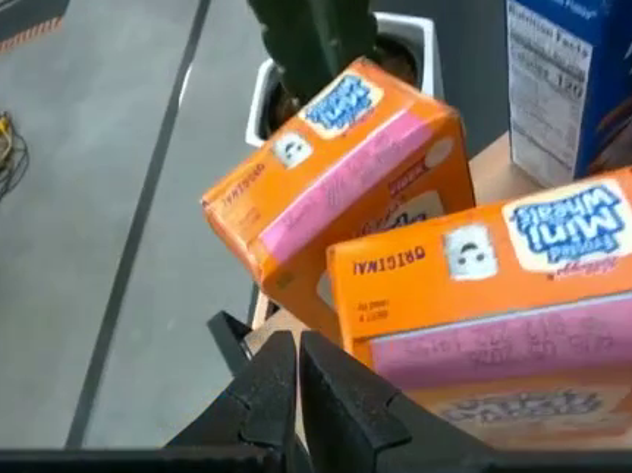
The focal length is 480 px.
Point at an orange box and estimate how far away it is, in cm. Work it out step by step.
Location: (358, 170)
Opposite edges: (258, 282), (436, 101)
Apparent span = sqrt((436 - 258)^2 + (282 - 101)^2) = 254 px
Physical span: about 6.9 cm
Depth = focal length * physical span / apparent span = 480 * 6.9 / 254 = 13.0 cm
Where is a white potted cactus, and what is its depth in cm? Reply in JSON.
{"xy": [318, 31], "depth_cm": 25.5}
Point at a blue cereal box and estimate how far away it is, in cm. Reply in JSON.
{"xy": [599, 51], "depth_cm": 13.4}
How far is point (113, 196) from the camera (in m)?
1.97
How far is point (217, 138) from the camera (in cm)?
182.4
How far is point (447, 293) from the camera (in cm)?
10.2
